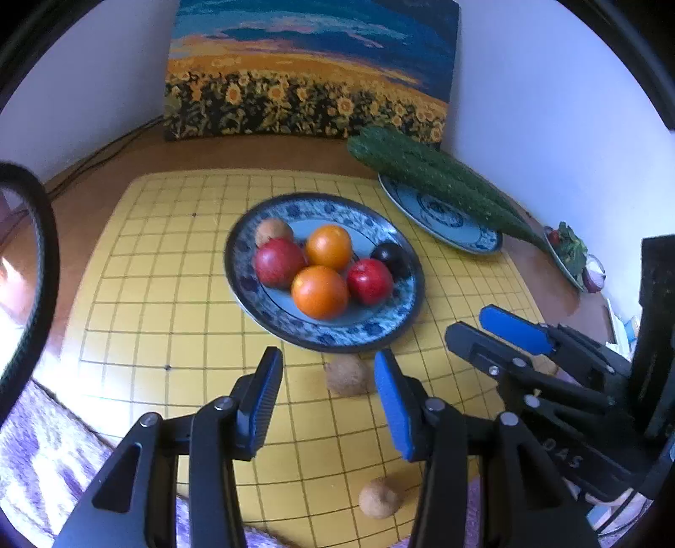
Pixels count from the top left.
[INFO] true distance the spot at pixel (167, 212) to the spot at pixel (276, 154) (mm): 163
[INFO] the spot at pixel (507, 304) or the spot at pixel (184, 220) farther away: spot at pixel (507, 304)
[INFO] depth to the spot at pixel (326, 104) (mm): 324
[INFO] the spot at pixel (276, 154) depth (mm): 294
[INFO] the spot at pixel (142, 419) depth value (mm): 64
[INFO] sensor-to-spot at pixel (284, 98) distance (mm): 299
